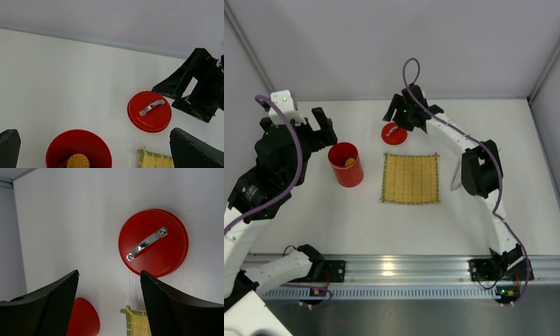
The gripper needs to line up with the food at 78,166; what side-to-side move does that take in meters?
0.027 left
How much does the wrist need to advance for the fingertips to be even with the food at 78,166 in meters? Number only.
0.152
